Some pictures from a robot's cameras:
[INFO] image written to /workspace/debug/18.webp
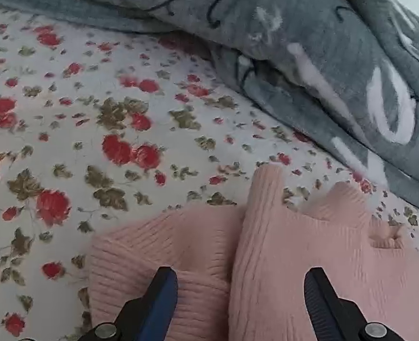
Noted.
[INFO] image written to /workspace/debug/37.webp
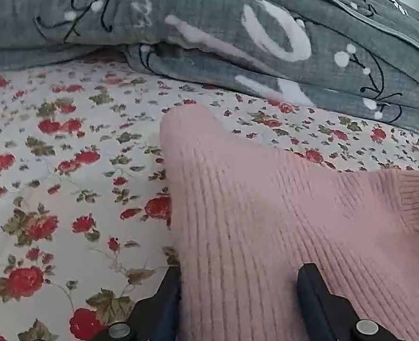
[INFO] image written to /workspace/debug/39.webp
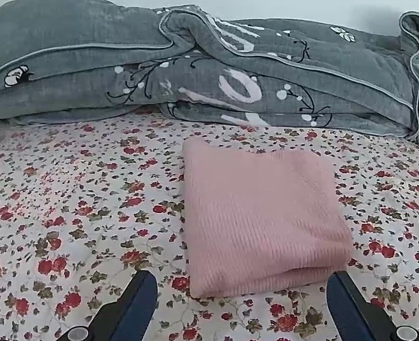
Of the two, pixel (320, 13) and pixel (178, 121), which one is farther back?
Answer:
pixel (320, 13)
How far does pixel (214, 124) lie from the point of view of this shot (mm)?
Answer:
637mm
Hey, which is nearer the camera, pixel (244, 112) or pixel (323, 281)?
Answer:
pixel (323, 281)
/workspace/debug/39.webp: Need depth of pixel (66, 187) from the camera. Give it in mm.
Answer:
440mm
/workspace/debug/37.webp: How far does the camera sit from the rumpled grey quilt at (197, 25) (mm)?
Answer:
298mm
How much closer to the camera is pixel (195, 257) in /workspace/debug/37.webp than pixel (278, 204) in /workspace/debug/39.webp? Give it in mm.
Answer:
212mm
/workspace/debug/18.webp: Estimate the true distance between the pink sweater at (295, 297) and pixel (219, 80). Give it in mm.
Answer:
224mm
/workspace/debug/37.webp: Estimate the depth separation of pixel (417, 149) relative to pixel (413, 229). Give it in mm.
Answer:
194mm
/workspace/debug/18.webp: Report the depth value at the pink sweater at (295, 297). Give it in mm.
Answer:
141mm
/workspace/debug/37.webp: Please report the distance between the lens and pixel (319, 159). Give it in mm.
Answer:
270mm
